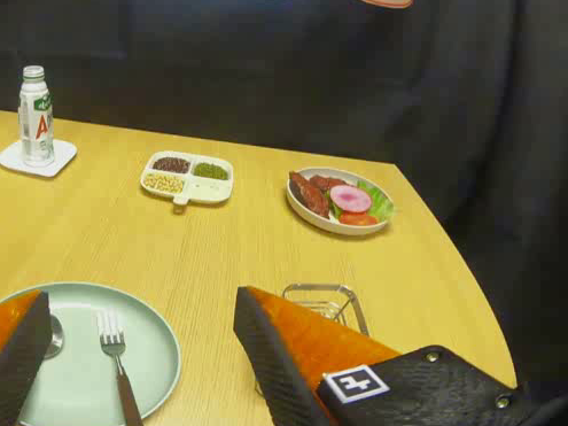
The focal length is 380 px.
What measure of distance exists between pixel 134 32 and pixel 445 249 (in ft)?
2.58

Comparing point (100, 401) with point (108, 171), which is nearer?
point (100, 401)

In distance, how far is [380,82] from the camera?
0.77 meters

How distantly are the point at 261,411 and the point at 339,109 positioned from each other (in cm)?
68.6

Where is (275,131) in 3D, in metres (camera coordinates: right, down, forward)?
(-0.013, -0.204, 0.825)

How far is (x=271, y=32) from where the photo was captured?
0.69 meters

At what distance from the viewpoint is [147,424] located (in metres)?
0.28

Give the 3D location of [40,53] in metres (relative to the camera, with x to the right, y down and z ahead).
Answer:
(-0.533, -0.415, 0.646)

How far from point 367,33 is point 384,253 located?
0.50m

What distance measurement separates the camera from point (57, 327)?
1.076 ft

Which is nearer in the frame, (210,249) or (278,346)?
(278,346)

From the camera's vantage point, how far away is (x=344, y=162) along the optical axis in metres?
0.86

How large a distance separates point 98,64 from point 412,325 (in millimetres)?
823

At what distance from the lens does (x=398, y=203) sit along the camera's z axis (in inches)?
29.35

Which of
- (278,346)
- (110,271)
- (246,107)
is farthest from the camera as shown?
(246,107)

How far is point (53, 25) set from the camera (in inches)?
24.06

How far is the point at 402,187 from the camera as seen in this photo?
0.81 m
